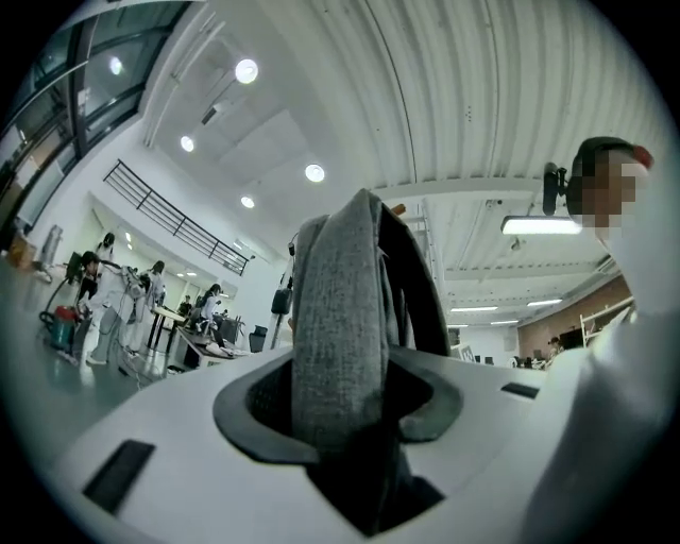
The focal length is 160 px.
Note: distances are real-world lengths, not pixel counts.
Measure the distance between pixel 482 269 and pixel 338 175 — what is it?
10.001 feet

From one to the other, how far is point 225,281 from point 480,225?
6590 millimetres

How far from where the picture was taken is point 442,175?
1223mm

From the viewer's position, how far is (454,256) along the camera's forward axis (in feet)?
7.543

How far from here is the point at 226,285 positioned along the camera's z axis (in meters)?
4.909

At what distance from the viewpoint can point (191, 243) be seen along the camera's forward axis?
3.888m

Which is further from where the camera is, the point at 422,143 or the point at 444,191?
the point at 444,191

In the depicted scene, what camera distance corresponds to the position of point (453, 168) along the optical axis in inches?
44.35

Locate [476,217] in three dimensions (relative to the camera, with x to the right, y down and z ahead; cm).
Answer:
(161.1, -63.7, 151.6)

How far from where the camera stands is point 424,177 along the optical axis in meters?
1.295

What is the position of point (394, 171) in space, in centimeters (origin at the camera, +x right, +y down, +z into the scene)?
(50.4, -92.7, 131.4)

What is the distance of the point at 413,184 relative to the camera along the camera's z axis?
135.2 centimetres

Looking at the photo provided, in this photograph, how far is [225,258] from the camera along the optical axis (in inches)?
192.82

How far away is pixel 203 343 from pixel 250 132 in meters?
3.158

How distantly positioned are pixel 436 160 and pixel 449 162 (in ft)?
0.421

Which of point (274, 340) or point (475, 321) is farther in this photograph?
point (475, 321)

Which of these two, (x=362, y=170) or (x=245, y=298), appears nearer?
(x=362, y=170)
